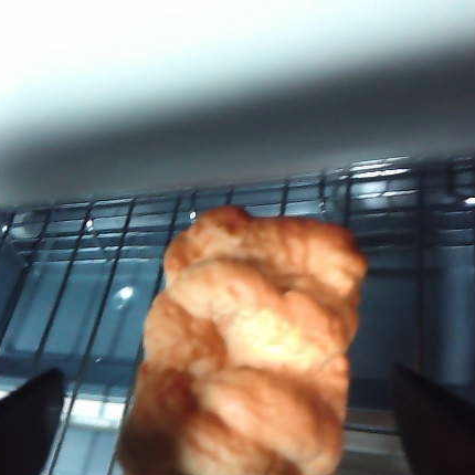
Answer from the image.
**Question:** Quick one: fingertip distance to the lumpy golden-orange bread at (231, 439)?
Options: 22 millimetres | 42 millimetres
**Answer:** 22 millimetres

